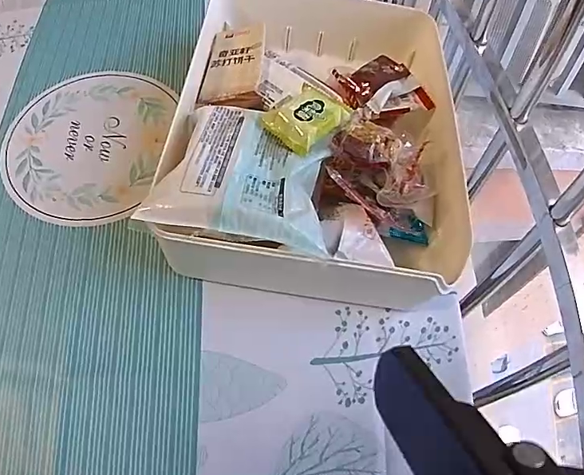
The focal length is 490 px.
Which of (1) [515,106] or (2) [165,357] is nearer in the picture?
(2) [165,357]

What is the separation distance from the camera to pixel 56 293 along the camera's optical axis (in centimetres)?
38.1

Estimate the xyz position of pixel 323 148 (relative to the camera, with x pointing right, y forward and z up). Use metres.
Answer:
(0.026, 0.378, 0.069)

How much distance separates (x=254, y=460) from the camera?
0.345 m

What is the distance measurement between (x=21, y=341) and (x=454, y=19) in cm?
58.8

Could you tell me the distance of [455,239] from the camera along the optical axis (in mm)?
381

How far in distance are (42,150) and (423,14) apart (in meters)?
0.435

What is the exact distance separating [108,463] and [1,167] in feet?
1.030

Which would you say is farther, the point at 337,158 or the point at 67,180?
the point at 67,180

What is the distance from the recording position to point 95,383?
35.2cm

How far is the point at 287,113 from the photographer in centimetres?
36.9

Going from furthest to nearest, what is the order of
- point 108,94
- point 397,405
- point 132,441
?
point 108,94
point 132,441
point 397,405

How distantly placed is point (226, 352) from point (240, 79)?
0.243 metres

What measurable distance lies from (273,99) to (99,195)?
0.185 m

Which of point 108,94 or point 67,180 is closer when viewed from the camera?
point 67,180

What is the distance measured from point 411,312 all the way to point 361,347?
0.183 feet

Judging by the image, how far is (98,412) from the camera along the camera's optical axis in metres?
0.342

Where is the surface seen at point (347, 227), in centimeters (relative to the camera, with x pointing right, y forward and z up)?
(4.1, 36.0, 0.7)

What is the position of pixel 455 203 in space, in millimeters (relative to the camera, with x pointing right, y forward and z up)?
(137, 392, 26)

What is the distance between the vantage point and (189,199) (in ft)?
1.036

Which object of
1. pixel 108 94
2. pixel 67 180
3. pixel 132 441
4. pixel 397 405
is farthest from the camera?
pixel 108 94

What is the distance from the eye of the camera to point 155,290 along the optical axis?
1.298ft

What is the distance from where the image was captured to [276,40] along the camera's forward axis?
0.535 m
